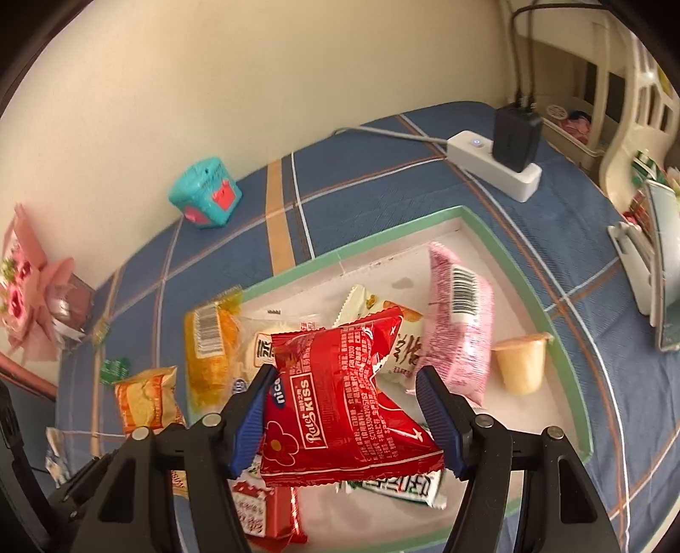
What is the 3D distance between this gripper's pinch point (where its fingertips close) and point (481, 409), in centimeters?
10.6

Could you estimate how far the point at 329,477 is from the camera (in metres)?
0.081

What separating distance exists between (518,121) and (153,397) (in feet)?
1.215

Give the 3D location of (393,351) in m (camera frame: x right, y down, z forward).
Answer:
(0.033, 0.036, 0.174)

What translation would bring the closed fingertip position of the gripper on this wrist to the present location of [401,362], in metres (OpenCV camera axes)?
(0.037, 0.006, 0.040)

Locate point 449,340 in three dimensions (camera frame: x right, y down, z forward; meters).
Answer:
(0.062, 0.025, 0.145)

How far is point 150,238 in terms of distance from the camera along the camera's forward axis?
425 millimetres

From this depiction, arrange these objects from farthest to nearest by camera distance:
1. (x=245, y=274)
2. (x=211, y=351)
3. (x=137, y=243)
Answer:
(x=137, y=243) → (x=245, y=274) → (x=211, y=351)

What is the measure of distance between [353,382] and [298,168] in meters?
0.354

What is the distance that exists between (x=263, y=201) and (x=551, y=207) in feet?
1.204

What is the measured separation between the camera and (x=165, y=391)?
0.451 ft

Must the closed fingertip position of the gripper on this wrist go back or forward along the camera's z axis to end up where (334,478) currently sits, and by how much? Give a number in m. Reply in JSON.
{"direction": "back", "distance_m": 0.049}

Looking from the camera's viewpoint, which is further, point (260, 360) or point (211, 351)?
point (211, 351)

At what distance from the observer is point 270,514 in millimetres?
126

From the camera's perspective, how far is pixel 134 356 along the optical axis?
0.286 m

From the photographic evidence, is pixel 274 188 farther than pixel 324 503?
Yes

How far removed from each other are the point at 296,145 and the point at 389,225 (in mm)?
262

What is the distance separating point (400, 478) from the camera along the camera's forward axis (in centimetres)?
12.8

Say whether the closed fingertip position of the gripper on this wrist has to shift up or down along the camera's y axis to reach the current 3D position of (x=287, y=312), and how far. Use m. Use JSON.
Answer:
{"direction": "up", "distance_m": 0.025}

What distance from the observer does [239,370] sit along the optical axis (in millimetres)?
164

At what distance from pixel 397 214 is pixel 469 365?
17.5cm

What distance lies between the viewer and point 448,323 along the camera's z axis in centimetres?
15.1

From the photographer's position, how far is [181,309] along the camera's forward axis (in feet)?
0.946

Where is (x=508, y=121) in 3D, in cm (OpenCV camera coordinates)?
(15.6, -17.0, 16.9)

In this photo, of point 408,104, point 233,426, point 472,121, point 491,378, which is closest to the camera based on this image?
point 233,426

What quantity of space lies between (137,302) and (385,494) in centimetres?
44.7

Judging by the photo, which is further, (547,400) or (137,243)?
(137,243)
